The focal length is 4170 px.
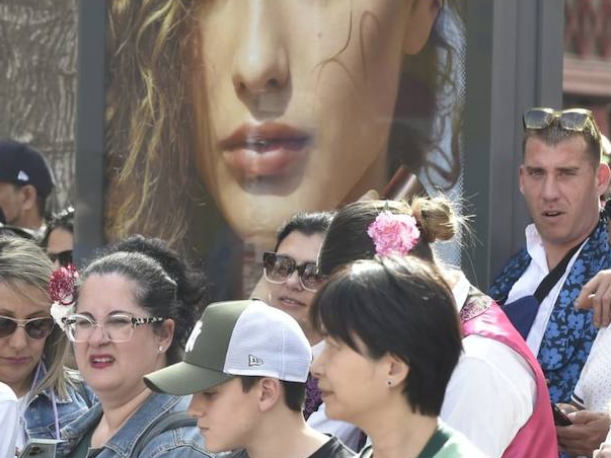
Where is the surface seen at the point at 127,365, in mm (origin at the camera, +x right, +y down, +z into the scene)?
(-461, 352, 10768)

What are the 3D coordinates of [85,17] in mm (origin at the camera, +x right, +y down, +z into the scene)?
(-755, -726, 14332)

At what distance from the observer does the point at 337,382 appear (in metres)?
8.63

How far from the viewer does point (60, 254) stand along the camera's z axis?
53.0 ft

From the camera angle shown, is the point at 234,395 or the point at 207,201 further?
the point at 207,201

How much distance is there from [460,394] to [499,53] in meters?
2.99

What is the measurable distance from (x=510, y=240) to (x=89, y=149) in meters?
1.74

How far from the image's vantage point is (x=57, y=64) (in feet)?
67.5

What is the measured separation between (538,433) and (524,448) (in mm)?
88

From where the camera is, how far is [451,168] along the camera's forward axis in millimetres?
13031

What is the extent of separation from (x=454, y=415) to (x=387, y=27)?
11.1 feet

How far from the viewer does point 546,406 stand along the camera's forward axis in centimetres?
1020

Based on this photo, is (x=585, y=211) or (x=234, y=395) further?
(x=585, y=211)

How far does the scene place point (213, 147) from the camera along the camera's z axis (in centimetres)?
1391

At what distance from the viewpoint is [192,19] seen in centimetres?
1396

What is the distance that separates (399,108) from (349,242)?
8.76 ft

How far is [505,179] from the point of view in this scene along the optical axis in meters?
13.1

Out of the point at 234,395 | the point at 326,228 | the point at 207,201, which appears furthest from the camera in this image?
the point at 207,201

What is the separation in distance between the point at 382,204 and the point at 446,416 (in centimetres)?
80

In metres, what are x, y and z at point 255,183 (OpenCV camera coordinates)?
(-0.16, -0.15, 13.79)

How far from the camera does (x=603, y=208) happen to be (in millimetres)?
13121

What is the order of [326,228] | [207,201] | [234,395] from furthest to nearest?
1. [207,201]
2. [326,228]
3. [234,395]
